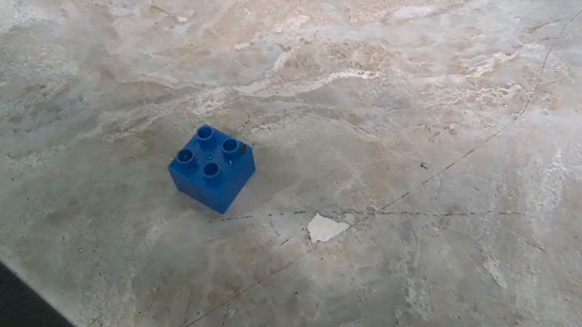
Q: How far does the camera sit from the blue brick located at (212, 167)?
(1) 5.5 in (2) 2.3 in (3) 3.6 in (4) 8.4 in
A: 4
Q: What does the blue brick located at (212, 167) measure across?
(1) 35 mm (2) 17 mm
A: 1
